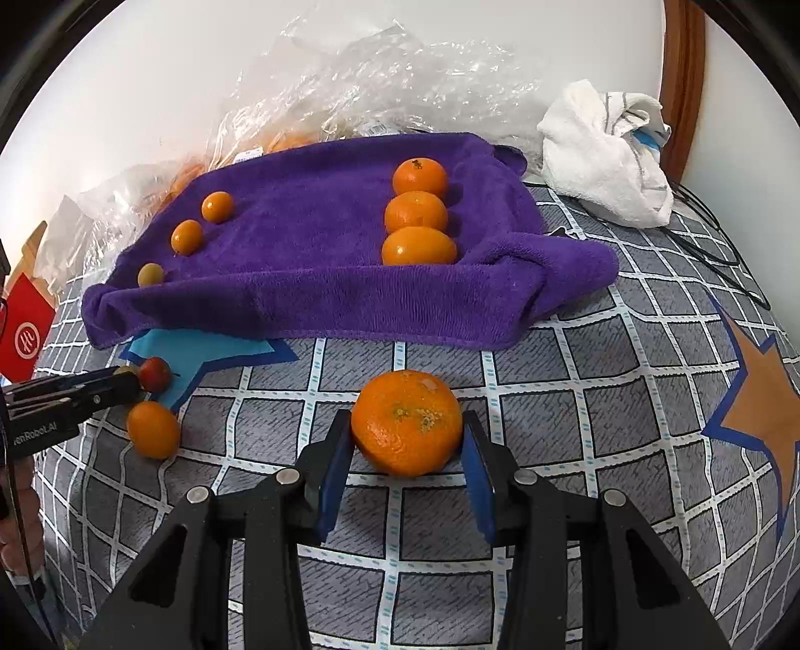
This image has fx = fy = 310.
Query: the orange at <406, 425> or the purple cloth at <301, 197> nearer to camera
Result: The orange.
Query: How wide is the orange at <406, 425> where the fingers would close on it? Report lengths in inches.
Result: 1.6 in.
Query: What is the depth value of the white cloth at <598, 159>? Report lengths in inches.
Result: 6.8 in.
